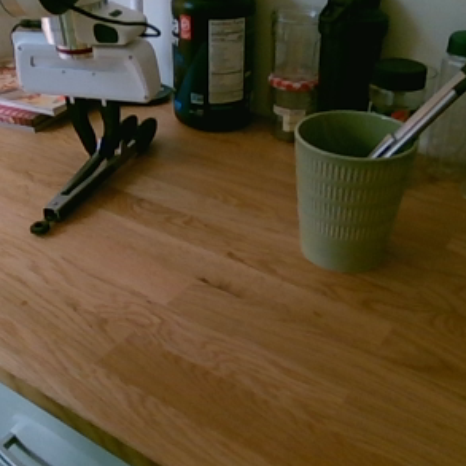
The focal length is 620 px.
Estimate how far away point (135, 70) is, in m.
0.77
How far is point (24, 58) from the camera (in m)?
0.82
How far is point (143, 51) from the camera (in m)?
0.77
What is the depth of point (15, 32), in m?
0.82
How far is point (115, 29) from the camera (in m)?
0.74
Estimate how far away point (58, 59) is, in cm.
80.9
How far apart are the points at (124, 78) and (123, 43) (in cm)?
5.2
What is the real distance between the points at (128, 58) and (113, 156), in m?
0.16
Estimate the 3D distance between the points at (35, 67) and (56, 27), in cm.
9.4
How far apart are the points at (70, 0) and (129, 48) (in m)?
0.10
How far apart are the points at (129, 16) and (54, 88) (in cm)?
14.6
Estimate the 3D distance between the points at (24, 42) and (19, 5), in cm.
16.4
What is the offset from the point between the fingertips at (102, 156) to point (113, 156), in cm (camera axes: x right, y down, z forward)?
1.9, 0.2, -1.8
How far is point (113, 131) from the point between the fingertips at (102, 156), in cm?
5.6
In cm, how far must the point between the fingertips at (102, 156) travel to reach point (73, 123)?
6.2
